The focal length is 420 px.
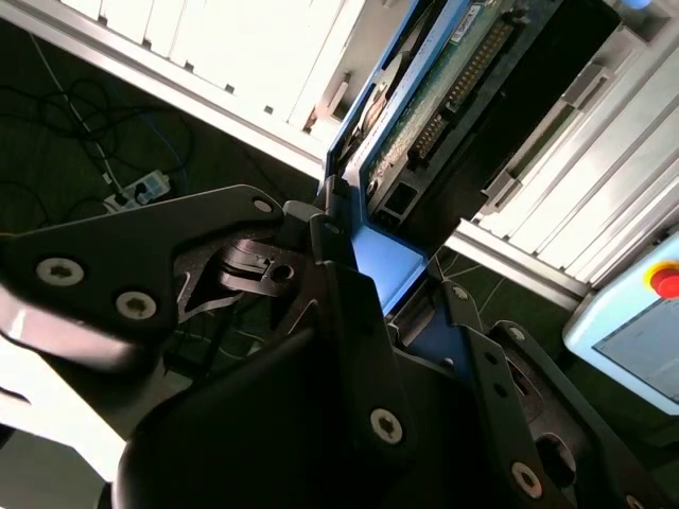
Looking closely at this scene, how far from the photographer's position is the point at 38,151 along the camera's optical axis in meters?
1.29

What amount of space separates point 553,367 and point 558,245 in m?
0.38

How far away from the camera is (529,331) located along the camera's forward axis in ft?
5.25

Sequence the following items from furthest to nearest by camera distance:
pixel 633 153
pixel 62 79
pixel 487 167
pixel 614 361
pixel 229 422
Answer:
pixel 62 79
pixel 614 361
pixel 633 153
pixel 487 167
pixel 229 422

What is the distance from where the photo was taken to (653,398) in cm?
51.3

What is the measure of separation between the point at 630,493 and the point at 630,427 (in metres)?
2.21

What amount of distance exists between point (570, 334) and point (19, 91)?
4.950 ft

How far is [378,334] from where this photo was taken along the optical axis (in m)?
0.08

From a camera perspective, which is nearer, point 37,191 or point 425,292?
point 425,292

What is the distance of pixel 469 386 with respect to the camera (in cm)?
8.9

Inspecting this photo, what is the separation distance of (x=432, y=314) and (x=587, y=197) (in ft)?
1.24

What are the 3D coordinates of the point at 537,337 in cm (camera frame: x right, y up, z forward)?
(77.0, -33.0, 161.4)

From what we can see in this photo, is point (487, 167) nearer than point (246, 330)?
Yes

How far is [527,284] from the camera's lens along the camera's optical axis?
1.555 ft

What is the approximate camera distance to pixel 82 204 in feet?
4.50

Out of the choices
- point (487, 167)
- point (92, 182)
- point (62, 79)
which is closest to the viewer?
point (487, 167)

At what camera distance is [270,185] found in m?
1.32

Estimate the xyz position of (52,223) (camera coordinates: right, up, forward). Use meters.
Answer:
(-0.965, 0.099, 1.403)

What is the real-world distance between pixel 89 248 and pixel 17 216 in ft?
5.52

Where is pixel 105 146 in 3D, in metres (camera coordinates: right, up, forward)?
(-0.716, 0.325, 1.280)

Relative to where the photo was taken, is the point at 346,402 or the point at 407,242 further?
the point at 407,242

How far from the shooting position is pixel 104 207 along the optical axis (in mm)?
1388

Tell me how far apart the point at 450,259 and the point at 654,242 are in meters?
1.01
